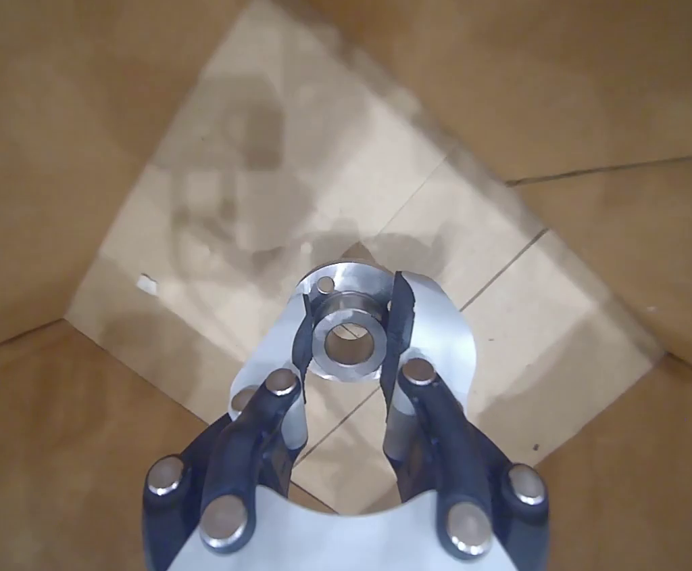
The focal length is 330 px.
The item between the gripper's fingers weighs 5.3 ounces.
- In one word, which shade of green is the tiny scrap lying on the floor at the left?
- White
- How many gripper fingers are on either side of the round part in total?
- There are two gripper fingers.
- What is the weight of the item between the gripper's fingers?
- 5.3 ounces
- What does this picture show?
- A two-fingered gripper is holding a shiny, round metal part with a hole through it, above the bottom of a brown cardboard box.
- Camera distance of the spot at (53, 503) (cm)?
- The spot at (53, 503) sits about 12.2 centimetres away.
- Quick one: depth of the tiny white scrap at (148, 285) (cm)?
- Its depth is about 18.4 centimetres.
